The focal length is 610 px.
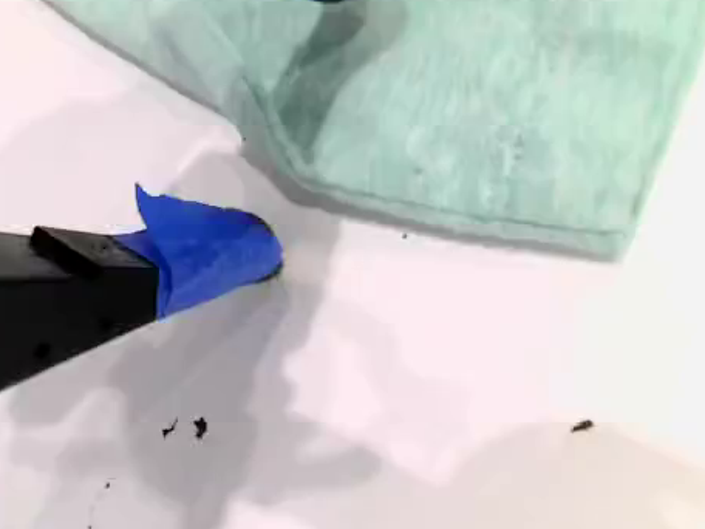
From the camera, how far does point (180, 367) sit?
14.4 centimetres

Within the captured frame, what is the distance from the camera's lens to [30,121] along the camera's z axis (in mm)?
194

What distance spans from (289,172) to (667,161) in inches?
2.88

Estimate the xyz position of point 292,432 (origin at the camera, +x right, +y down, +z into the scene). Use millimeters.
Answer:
(-13, 35, 127)

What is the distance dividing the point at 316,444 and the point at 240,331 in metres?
0.03

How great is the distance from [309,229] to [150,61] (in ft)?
0.25

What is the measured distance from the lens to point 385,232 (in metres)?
0.13

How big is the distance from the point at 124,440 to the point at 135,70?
0.10m

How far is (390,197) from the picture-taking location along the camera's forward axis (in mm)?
124

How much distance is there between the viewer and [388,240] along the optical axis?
0.12 meters

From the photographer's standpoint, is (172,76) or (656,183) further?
(172,76)

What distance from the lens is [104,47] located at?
7.20 inches

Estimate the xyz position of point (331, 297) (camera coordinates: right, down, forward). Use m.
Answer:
(-0.005, 0.007, 0.129)

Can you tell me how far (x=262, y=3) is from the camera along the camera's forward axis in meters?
0.15

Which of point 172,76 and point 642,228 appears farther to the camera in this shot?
point 172,76

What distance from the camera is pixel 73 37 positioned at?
0.19 metres

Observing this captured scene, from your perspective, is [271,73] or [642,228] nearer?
[642,228]

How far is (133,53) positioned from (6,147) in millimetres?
64

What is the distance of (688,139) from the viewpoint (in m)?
0.10

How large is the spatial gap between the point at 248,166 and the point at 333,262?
35 mm

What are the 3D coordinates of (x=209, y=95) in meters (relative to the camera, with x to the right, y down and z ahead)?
(-0.036, -0.043, 0.153)
